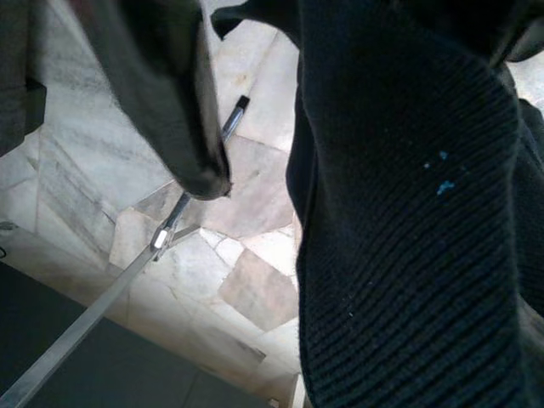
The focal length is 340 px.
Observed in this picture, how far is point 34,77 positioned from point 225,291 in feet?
2.52

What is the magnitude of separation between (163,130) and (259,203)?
0.81 m

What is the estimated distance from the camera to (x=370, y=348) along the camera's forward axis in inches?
2.40

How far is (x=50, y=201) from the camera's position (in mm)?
1014

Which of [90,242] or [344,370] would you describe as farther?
[90,242]

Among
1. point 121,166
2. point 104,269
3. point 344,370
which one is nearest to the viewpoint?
point 344,370

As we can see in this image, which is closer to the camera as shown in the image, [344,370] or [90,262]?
[344,370]

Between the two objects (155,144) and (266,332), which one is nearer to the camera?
(155,144)

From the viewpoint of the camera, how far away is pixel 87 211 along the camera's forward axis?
3.291 ft

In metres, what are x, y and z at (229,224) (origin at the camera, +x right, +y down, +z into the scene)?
(-0.118, 0.050, 0.929)

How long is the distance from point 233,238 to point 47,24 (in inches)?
26.46

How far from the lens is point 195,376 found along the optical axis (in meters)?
0.91

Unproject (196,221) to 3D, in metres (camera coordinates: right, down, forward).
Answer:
(-0.210, 0.041, 0.945)

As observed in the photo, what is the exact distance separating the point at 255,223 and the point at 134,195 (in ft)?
1.15

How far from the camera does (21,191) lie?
1.02m

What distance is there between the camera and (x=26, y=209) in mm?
1051

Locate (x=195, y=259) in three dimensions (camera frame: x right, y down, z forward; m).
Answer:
(-0.232, 0.160, 1.017)

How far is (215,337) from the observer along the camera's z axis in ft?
3.87

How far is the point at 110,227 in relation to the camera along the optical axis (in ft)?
3.34

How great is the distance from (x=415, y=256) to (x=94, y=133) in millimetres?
963

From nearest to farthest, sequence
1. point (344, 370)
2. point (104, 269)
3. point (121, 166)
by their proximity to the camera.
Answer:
point (344, 370) < point (121, 166) < point (104, 269)

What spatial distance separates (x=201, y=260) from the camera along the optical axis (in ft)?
3.32

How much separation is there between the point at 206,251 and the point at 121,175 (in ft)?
1.03
